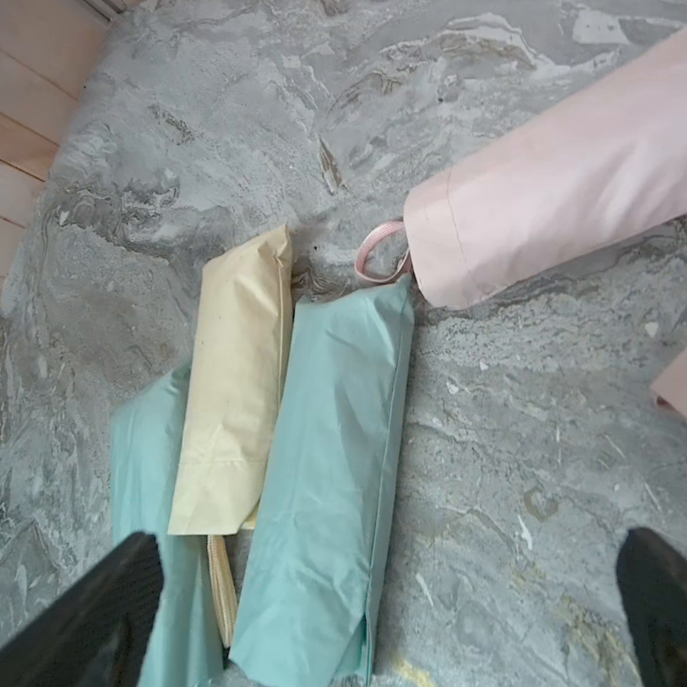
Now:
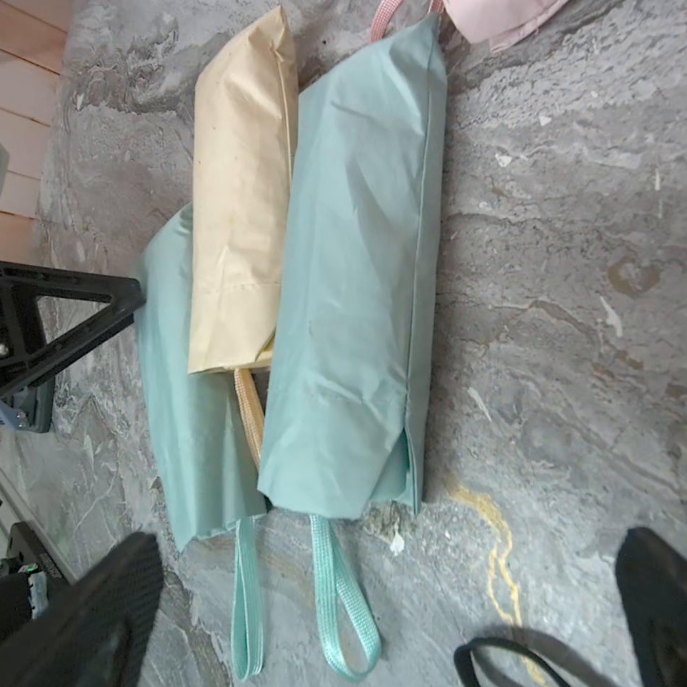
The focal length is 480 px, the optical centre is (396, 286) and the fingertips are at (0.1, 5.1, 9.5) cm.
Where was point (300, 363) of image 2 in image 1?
[284, 549]
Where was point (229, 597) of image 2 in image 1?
out of view
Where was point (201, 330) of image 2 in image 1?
[187, 495]
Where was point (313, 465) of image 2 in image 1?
[288, 644]
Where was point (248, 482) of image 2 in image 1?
[213, 645]
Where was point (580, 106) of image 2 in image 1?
[509, 363]
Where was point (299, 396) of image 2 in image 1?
[280, 579]
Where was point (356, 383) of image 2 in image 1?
[329, 571]
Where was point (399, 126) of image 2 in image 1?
[378, 358]
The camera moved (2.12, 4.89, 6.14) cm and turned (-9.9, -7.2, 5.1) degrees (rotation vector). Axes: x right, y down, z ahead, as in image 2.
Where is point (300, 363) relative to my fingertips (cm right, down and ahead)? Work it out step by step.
Match in image 1: (284, 549)
Lens distortion: small, but non-square pixels can throw off triangulation
Depth ~ 17.9 cm
Right of the camera ~ -3.6 cm
Down from the camera ~ 2.7 cm
From the fingertips = (right, down, depth) - fingertips = (-3.6, 2.7, 17.9) - (0.1, 5.1, 9.5) = (-3.7, -2.4, 8.4) cm
Between the fingers? no
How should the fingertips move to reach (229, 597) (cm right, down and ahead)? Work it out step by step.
Match in image 1: out of view, so can't triangulate
Depth ~ 26.1 cm
Right of the camera ~ -9.1 cm
Down from the camera ~ 15.8 cm
From the fingertips = (right, down, depth) - fingertips = (-9.1, 15.8, 26.1) - (0.1, 5.1, 9.5) = (-9.2, 10.7, 16.6) cm
Between the fingers? no
